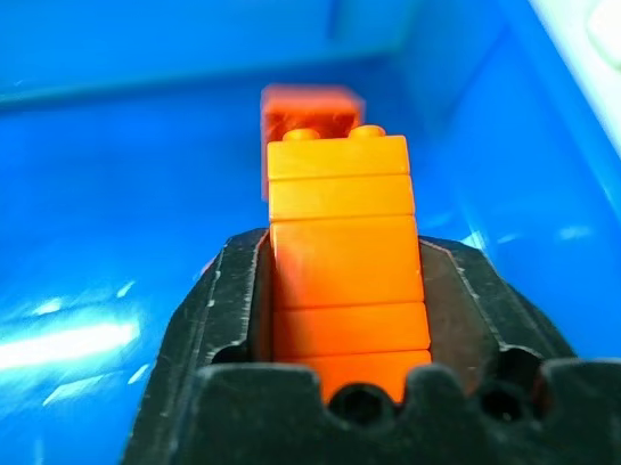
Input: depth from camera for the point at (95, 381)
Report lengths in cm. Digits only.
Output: 13.5
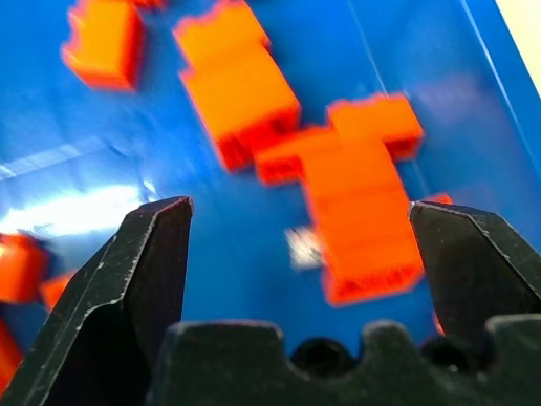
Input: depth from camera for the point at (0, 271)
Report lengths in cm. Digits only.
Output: 13.2
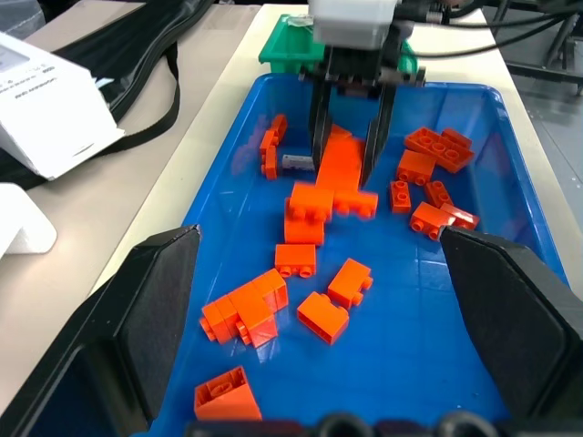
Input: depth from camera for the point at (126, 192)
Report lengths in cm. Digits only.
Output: 34.1
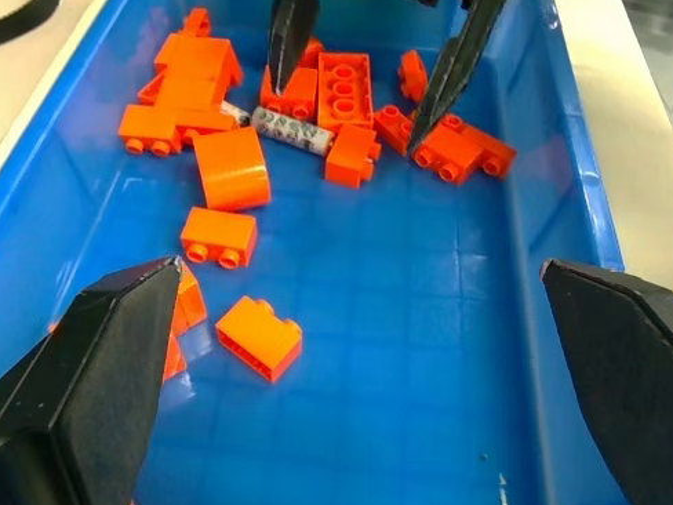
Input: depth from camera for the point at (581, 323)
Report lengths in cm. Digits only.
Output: 8.9
